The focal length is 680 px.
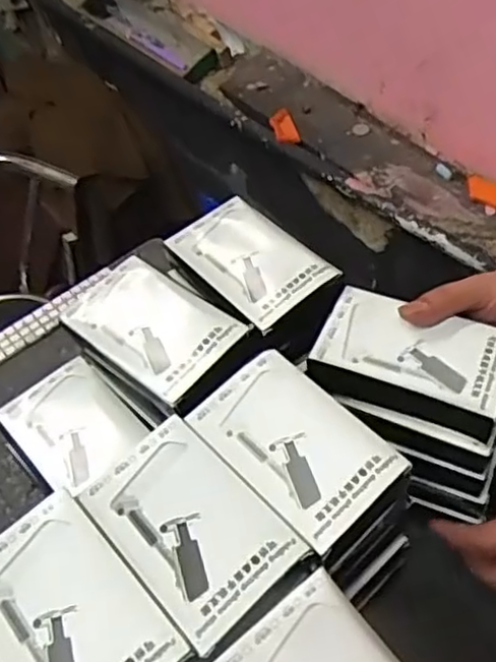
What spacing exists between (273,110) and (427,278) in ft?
1.162

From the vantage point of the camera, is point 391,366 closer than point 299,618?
No

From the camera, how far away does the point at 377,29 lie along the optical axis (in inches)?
33.65

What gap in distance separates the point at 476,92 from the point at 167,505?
0.648 meters

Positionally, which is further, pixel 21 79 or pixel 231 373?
pixel 21 79

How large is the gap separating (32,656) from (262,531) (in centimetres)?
11.9

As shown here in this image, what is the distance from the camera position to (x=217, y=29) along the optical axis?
1158 mm

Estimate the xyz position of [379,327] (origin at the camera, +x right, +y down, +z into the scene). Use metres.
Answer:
(0.081, -0.002, 0.414)

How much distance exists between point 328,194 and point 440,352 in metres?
0.600

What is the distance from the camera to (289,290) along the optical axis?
0.433 meters

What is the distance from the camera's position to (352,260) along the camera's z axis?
97.6 cm

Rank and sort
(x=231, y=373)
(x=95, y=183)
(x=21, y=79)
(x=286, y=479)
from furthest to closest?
(x=21, y=79)
(x=95, y=183)
(x=231, y=373)
(x=286, y=479)

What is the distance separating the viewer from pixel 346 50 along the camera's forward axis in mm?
917

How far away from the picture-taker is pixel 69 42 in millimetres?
1471

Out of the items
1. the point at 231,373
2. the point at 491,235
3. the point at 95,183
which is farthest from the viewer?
the point at 95,183

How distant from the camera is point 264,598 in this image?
1.066 ft

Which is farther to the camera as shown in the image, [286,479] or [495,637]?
[495,637]

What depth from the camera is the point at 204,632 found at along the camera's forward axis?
32.0 centimetres

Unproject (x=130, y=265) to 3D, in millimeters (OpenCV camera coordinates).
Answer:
(-80, -45, 474)

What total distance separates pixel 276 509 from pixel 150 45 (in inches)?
41.65

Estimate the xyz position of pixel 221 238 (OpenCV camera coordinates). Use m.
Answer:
(-0.018, -0.065, 0.477)

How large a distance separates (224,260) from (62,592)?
225 mm

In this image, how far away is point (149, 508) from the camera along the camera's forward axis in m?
0.364
